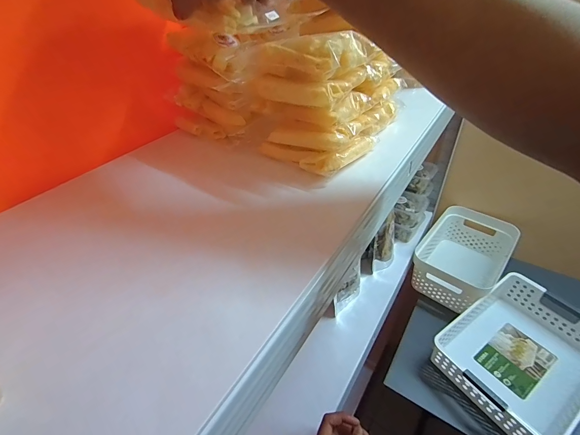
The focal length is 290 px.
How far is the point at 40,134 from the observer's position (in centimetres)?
29.7

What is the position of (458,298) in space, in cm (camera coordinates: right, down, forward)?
(38.9, 18.8, 66.8)

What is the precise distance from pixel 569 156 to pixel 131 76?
412mm

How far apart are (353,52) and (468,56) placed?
0.122 meters

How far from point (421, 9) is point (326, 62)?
96 millimetres

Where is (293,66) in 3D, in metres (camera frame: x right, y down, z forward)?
(0.003, -0.138, 0.263)

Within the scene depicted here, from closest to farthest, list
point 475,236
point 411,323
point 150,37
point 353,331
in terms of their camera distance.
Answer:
point 150,37
point 353,331
point 411,323
point 475,236

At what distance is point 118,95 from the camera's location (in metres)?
0.338

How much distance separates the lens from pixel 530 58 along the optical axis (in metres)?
0.151

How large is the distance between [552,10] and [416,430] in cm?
155.0

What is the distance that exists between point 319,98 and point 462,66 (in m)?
0.113

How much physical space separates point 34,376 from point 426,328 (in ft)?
2.316

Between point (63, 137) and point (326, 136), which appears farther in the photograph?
point (63, 137)

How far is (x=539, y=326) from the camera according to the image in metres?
0.654

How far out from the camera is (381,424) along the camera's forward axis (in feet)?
4.142

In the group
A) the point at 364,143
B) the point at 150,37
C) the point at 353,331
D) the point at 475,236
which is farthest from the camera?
the point at 475,236

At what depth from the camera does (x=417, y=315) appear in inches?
27.41

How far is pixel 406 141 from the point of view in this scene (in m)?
0.340

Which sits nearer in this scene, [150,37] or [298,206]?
[298,206]

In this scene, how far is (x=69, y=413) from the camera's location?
0.158 meters

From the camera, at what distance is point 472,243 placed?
829mm

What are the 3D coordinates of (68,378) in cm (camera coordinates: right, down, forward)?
(-12.8, 9.3, 16.7)

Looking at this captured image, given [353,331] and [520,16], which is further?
[353,331]
